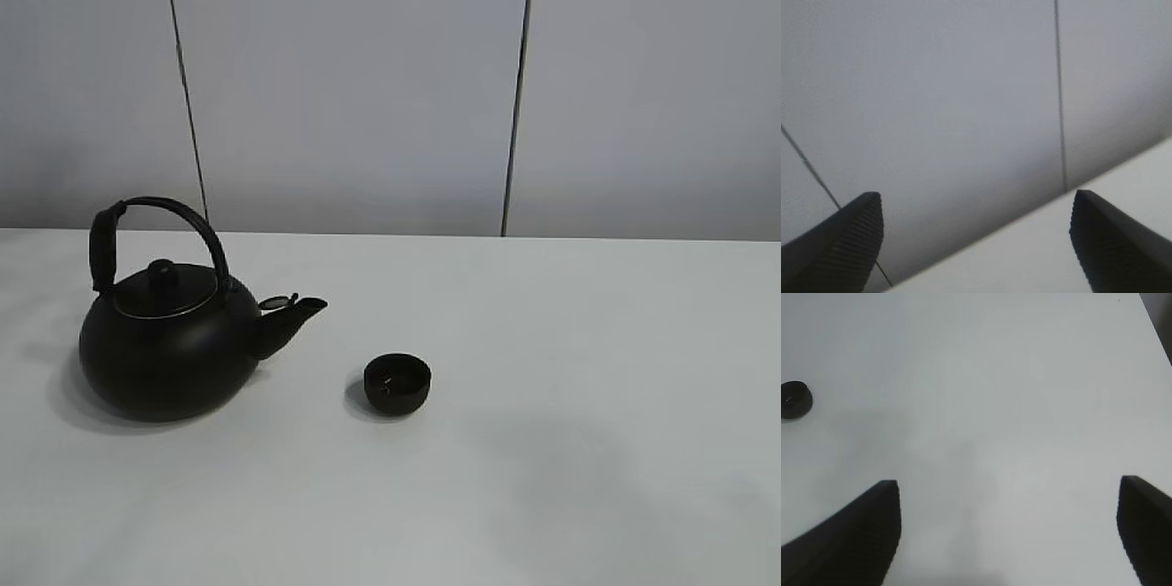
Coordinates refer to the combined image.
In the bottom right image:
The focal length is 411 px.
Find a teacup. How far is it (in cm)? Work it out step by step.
Pixel: (795, 399)
Edges: (796, 380), (796, 418)
Size in pixels = 418 - 380 = 38 px
True size: about 4.3 cm
Distance = focal length * true size / size in pixels = 411 * 4.3 / 38 = 46.5 cm
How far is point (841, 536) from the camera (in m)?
0.092
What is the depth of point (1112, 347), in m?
0.516
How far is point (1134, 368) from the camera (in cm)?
49.3
